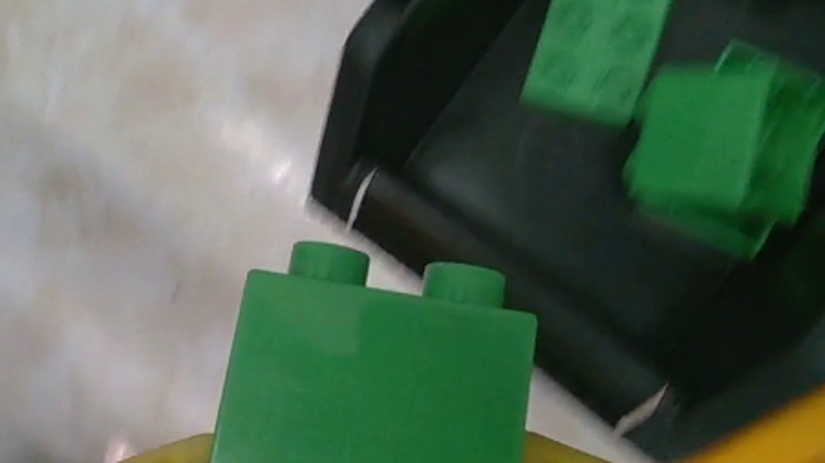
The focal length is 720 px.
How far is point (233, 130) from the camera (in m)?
0.25
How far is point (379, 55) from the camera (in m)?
0.16
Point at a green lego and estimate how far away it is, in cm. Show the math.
Position in the image: (368, 449)
Endpoints: (226, 382), (521, 445)
Span in pixels = √((521 - 226)² + (445 - 382)²) = 302 px
True span ≈ 3.3 cm
Depth = focal length × true span / span in pixels = 720 × 3.3 / 302 = 7.9 cm
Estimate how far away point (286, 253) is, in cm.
24.4
